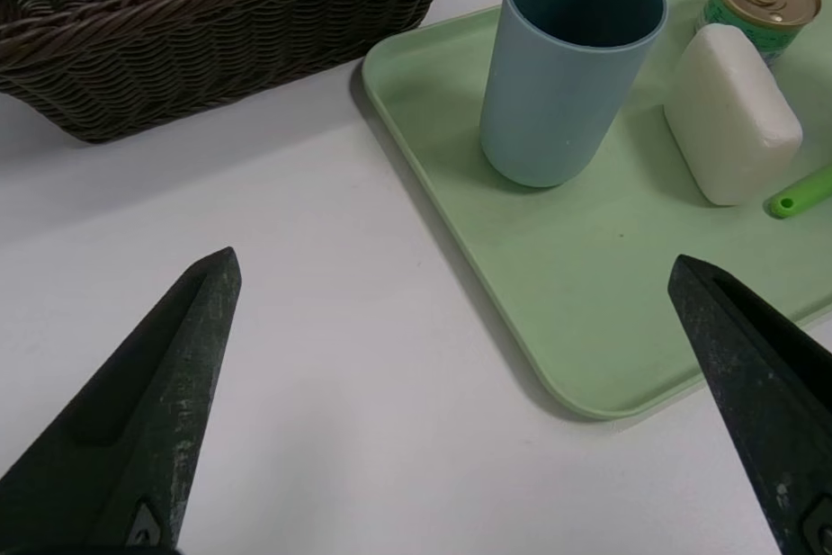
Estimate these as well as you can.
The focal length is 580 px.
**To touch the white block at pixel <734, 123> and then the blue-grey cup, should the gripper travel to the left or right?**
left

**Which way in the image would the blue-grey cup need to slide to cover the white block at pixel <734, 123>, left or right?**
right

